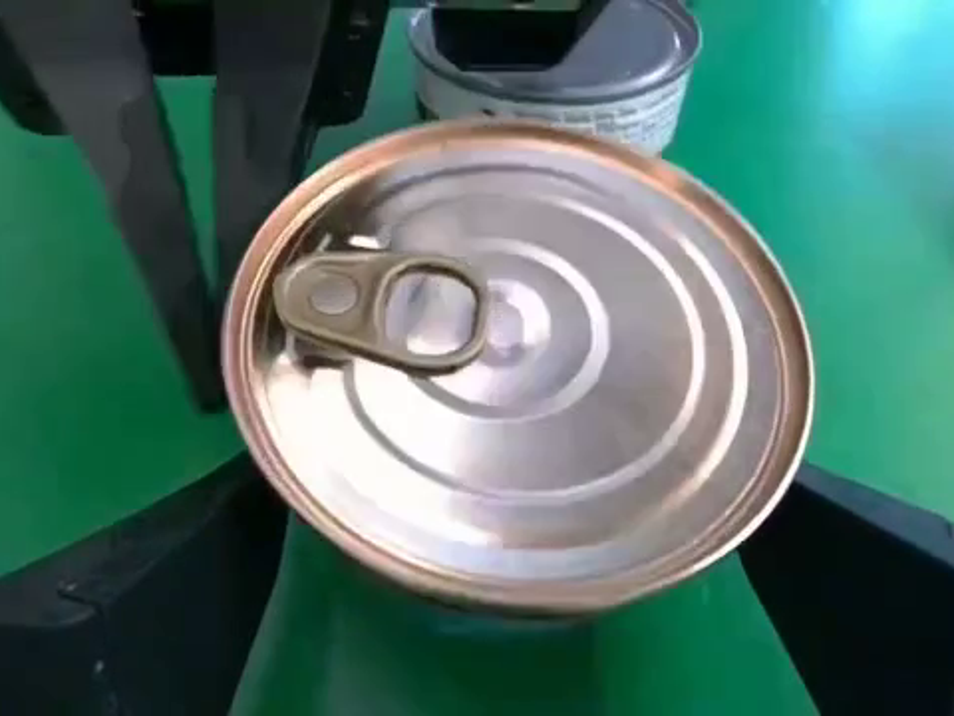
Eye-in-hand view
**Question:** Which direction, up or down in its own view, must the hand go to point right at the gold-lidded tin at (517, 355)? Reply in plain English.
**Answer:** Go up.

